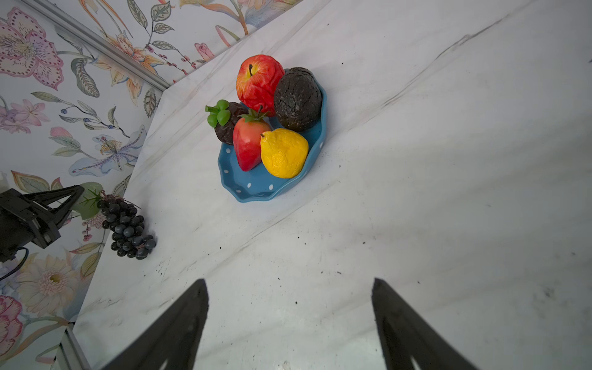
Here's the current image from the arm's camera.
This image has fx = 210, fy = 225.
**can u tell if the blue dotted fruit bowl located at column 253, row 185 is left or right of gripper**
Left.

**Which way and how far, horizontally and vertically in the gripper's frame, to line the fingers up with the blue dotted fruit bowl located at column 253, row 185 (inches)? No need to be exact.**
Left: 2 in, down: 2 in.

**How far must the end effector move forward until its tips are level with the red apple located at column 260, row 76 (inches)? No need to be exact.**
Around 9 in.

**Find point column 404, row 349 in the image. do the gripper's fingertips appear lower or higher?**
Higher.

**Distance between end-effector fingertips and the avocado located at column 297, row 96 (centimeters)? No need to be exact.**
Around 19 cm.

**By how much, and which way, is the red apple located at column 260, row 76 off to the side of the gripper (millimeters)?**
Left: 39 mm.

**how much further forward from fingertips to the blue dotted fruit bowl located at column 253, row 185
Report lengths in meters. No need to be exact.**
Around 0.20 m.

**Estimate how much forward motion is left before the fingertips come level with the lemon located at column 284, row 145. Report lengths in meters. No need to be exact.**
Around 0.16 m.

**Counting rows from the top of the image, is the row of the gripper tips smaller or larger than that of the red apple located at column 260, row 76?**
Larger.

